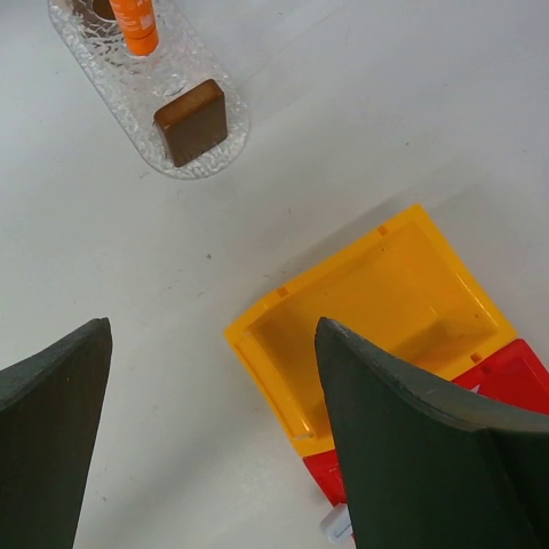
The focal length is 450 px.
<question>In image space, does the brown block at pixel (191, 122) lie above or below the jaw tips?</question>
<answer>above</answer>
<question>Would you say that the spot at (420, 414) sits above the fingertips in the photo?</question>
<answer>no</answer>
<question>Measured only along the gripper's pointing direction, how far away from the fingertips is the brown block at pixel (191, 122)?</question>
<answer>approximately 0.251 m</answer>
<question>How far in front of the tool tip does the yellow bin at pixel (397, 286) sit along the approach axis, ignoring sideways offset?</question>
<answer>approximately 0.165 m</answer>
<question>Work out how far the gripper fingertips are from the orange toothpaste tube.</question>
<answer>approximately 0.303 m</answer>
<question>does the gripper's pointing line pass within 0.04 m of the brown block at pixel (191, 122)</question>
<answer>no</answer>
